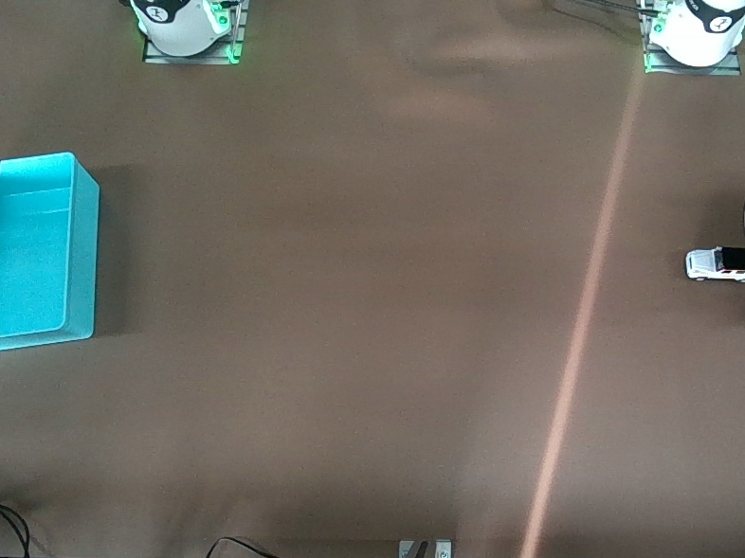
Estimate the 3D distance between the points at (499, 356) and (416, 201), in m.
0.326
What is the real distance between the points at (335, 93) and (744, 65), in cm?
82.3
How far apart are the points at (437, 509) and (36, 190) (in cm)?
93.2
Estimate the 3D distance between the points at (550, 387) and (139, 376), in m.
0.696
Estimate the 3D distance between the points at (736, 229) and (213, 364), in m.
0.962
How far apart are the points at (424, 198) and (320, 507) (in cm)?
56.5
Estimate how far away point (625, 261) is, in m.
1.116
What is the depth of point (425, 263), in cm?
111.1
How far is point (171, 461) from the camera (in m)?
1.001
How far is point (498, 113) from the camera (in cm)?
120.9
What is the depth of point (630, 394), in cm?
103.6
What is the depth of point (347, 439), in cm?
101.6
